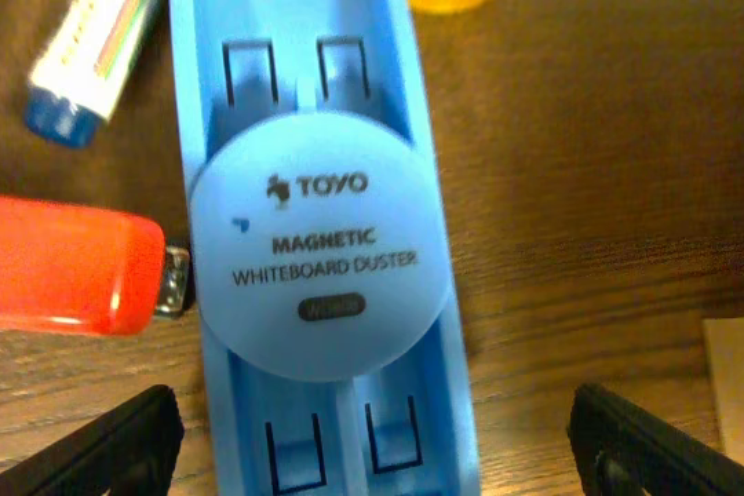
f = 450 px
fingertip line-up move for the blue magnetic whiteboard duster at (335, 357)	Left: 0.8 cm / up: 1.5 cm.
